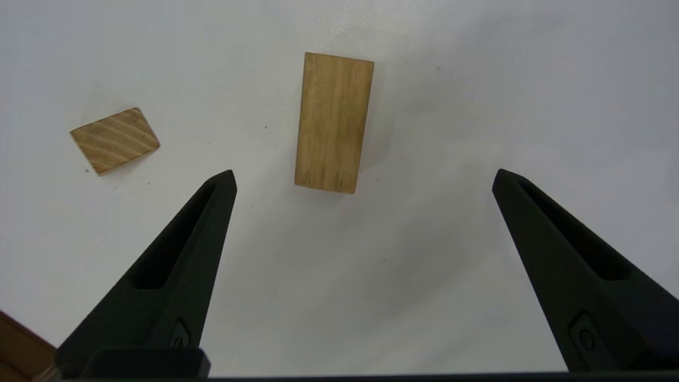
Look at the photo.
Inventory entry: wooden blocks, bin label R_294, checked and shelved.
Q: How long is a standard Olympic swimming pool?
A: A standard Olympic swimming pool is 50 metres long.
Q: From the camera's point of view, which is nearer: the point at pixel (x=115, y=140) or point (x=612, y=292)? Answer in a sentence.
A: Point (x=612, y=292) is the nearer one.
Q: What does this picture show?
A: It shows two wooden blocks on a whitish surface, seen from above between the dark fingers of a gripper.
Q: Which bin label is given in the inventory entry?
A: The bin label is R_294.
Q: Guess how far the light-wood block at pixel (x=334, y=123) is from the lens. Answer in a sentence.
A: It's roughly 15.0 cm from the lens.
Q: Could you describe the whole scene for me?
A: Two wooden blocks rest on a pale, slightly speckled surface, one a longer rectangle and the other smaller with visible diagonal grain. Two dark gripper fingers reach in from the lower left and lower right. Something brown is partly visible at the lower left edge.
